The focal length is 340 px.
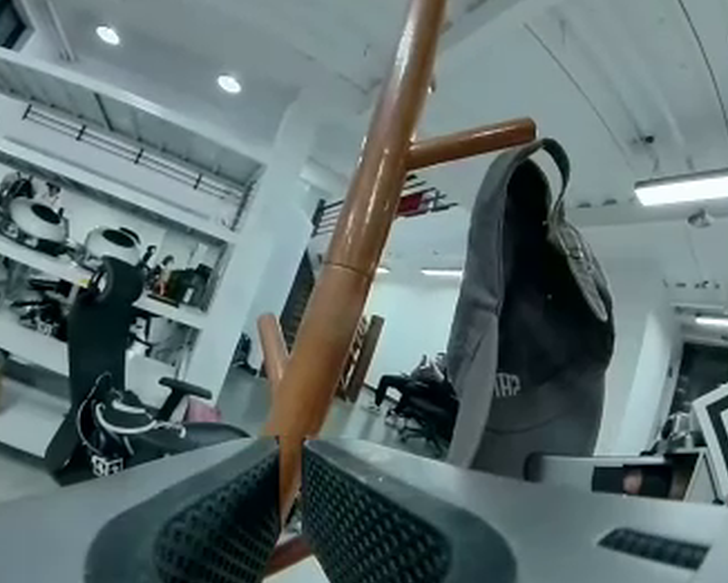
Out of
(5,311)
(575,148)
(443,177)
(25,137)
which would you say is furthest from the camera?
(25,137)

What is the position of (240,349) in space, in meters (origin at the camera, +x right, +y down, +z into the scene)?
(-1.600, 0.781, 4.192)

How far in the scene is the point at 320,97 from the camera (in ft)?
7.001

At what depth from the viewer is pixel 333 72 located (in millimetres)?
2188

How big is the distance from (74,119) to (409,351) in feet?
16.905

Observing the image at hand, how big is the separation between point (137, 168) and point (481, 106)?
20.634 feet

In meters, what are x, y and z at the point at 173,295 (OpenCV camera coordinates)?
(-1.027, 0.032, 1.639)

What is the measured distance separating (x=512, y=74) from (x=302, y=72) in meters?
1.381

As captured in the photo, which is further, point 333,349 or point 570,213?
point 570,213

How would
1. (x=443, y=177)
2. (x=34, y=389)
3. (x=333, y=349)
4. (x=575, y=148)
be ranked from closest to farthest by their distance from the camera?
(x=333, y=349) → (x=34, y=389) → (x=575, y=148) → (x=443, y=177)

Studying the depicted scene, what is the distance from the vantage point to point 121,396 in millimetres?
807

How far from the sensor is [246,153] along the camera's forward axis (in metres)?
1.513

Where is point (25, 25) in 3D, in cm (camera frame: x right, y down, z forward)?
(-613.1, -518.8, 328.5)

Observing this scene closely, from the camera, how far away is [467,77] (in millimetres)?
1916

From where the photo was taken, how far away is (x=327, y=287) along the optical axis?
0.188 metres

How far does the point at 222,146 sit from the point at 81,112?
3.198 ft

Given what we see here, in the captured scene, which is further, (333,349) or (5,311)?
(5,311)

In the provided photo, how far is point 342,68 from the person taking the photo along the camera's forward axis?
211.4 centimetres

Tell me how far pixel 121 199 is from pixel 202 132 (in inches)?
19.69

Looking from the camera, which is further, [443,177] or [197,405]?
[443,177]

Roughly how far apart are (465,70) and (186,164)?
1857mm

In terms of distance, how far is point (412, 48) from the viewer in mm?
216

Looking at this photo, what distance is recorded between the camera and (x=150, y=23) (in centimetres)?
162.9
